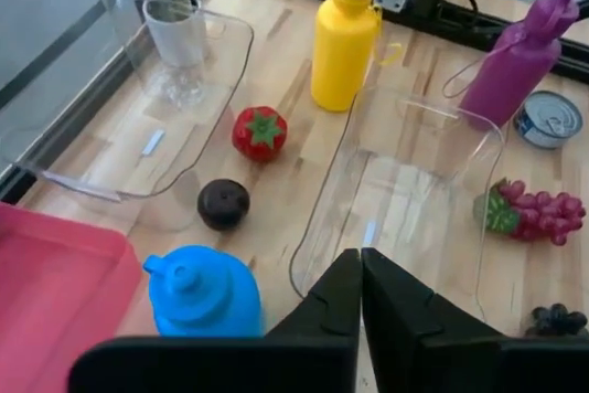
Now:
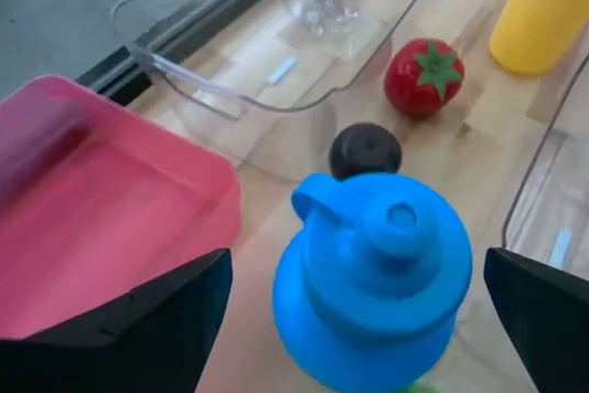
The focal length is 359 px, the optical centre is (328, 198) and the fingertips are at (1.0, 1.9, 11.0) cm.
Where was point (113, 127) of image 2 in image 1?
[14, 221]
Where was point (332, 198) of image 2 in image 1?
[159, 267]
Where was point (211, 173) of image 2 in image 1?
[108, 241]
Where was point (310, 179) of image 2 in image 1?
[151, 258]
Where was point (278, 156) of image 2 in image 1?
[160, 216]
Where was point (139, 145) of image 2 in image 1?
[41, 230]
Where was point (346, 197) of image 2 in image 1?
[165, 267]
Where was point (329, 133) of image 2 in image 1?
[194, 192]
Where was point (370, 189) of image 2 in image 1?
[172, 259]
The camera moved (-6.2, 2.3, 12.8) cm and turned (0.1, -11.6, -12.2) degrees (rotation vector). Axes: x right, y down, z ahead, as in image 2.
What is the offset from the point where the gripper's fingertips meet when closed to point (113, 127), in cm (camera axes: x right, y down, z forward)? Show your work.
Same point in image 1: (14, 221)
Lens distortion: small
Corrected for the turn = (14, 221) rotated by (-0.1, 11.6, 12.2) degrees = (126, 168)
Disparity in y = 168 - 127 = 41 px
Pixels from centre = 168 - 198 = -30 px
Depth = (focal length * move down - pixels from centre * move ahead) / disparity = (359 * 2.3 - (-30) * 12.8) / 41 = (825.7 - (-384)) / 41 = 1209.7 / 41 = 29.5 cm
Right of the camera: about -17.9 cm
Down from the camera: about -5.9 cm
Offset = (right, down, depth) - fingertips = (-17.9, -5.9, 29.5) - (1.0, 1.9, 11.0) = (-18.9, -7.8, 18.5) cm
Would closing now pinch that exact spot? no
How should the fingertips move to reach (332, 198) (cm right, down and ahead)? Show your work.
Same point in image 1: (159, 267)
Lens distortion: small
Corrected for the turn = (159, 267) rotated by (-0.1, 11.6, 12.2) degrees = (231, 235)
Disparity in x = 231 - 332 = -101 px
Pixels from centre = 231 - 328 = -97 px
Depth = (focal length * move right - pixels from centre * move ahead) / disparity = (359 * (-6.2) - (-97) * 12.8) / (-101) = (-2225.8 - (-1241.6)) / (-101) = -984.2 / (-101) = 9.7 cm
Right of the camera = (x - centre x) * depth / focal length = (332 - 328) * 9.7 / 359 = 0.1 cm
Down from the camera = (y - centre y) * depth / focal length = (198 - 198) * 9.7 / 359 = 0.0 cm
Offset = (right, down, depth) - fingertips = (0.1, 0.0, 9.7) - (1.0, 1.9, 11.0) = (-0.9, -1.9, -1.3) cm
Would closing now pinch that exact spot? no
